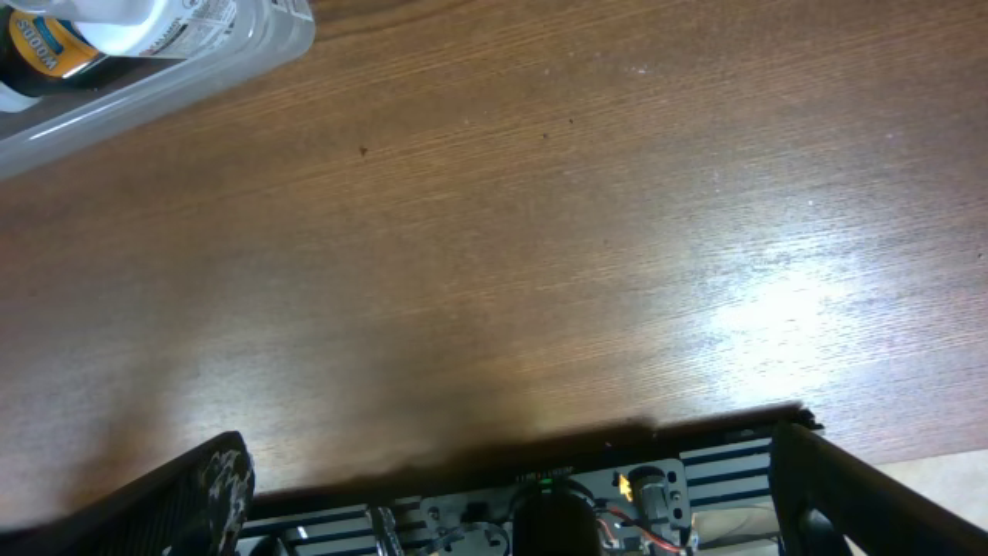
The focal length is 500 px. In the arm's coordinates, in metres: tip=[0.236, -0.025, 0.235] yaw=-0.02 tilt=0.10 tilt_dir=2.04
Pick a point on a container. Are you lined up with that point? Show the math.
Container: pixel (73, 121)
Where the gripper would land: (510, 205)
Error right in the image ≈ -0.227 m
Error up in the image ≈ 0.055 m
Image right, in the arm's axes = (cos(yaw), sin(yaw)) = (cos(-0.02), sin(-0.02)) = (1.000, -0.020)
Image up, in the arm's axes = (-sin(yaw), cos(yaw)) = (0.020, 1.000)
Move = error right × image right + error up × image up = -0.227 × (1.000, -0.020) + 0.055 × (0.020, 1.000) = (-0.226, 0.060) m
Target = tip + move = (0.236, -0.025) + (-0.226, 0.060) = (0.010, 0.035) m
Length of the move = √((-0.226)² + 0.060²) = 0.234 m
Lined up (within 0.02 m)? 0.234 ≥ 0.02, so no
